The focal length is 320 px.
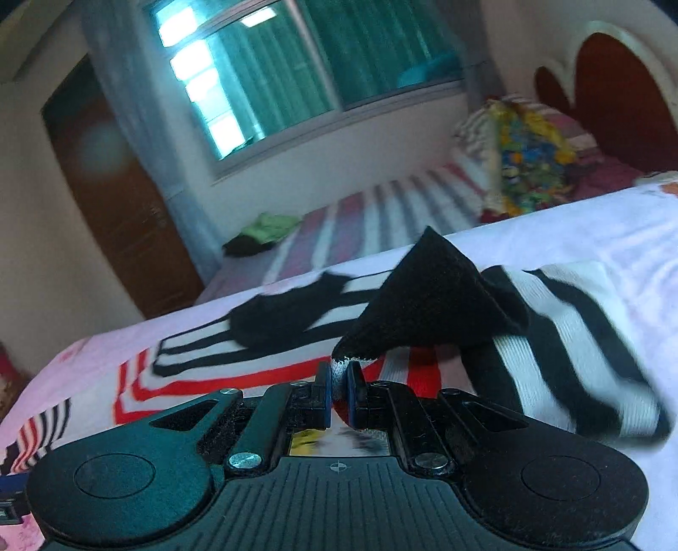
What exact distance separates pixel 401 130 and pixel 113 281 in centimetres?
241.0

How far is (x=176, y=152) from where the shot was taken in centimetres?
161.2

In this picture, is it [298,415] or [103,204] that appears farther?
[103,204]

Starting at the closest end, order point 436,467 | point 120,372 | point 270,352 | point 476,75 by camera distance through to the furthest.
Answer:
point 436,467 → point 270,352 → point 120,372 → point 476,75

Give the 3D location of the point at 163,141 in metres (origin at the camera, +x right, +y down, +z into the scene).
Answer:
(-1.059, -0.901, 1.513)

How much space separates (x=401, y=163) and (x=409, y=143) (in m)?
0.125

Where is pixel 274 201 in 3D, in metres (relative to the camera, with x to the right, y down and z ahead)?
(-0.382, -0.530, 1.765)

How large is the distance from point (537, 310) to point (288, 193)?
1.697 metres

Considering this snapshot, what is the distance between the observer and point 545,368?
0.561 ft

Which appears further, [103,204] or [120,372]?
[103,204]

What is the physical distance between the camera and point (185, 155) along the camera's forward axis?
1.650 m

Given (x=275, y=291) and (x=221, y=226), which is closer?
(x=275, y=291)

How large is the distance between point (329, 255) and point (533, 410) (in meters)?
1.027

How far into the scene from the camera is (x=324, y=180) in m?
1.690

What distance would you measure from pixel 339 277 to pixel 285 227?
1.250 m

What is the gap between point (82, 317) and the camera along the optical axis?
1.774 metres

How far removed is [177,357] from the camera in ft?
1.173

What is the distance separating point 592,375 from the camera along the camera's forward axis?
0.496ft

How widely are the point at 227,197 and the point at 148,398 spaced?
1.693 m

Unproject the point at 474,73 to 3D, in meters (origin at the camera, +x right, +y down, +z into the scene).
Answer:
(0.701, -1.132, 1.237)

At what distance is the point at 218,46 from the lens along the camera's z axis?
1340mm

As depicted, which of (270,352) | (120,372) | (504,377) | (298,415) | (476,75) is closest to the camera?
(298,415)

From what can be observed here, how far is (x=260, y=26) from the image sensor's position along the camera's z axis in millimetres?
1274
